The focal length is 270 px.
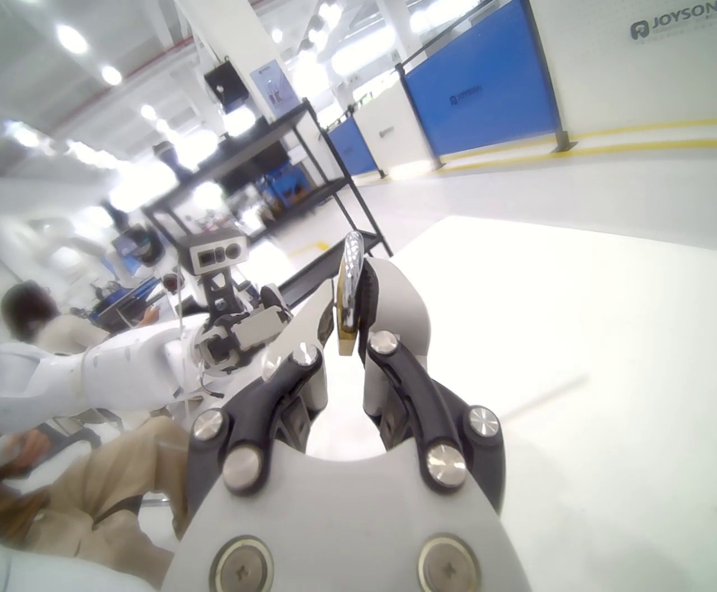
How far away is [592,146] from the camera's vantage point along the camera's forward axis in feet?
5.612

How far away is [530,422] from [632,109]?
90.27 inches

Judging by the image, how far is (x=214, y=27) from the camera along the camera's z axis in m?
2.124

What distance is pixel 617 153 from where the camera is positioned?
1.515 m

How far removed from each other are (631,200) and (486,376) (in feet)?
5.178

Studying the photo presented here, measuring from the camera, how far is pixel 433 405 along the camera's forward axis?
0.072m

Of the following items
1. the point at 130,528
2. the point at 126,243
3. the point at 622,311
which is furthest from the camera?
the point at 126,243

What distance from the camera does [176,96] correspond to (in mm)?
3754

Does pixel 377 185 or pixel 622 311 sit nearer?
pixel 622 311

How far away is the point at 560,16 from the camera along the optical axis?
143.3 cm

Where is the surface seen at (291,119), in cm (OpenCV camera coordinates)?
(-30.2, -81.3, 130.1)

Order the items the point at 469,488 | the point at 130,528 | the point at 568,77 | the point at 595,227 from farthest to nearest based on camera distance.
the point at 568,77 > the point at 595,227 > the point at 130,528 > the point at 469,488

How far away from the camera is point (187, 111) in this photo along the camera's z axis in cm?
392.6

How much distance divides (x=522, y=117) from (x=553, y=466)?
8.829 feet

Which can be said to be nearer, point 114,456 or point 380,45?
point 114,456

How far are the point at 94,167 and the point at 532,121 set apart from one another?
5.781m

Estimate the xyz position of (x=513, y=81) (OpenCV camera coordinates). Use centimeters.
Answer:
(122.8, -155.9, 194.6)

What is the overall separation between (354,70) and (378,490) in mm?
5234

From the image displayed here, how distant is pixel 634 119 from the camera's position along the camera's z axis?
1490mm

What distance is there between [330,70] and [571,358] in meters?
5.133

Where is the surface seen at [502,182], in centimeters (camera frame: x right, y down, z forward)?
(118.3, -81.1, 207.9)

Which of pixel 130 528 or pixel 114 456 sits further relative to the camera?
pixel 114 456

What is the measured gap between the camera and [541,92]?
6.059 ft
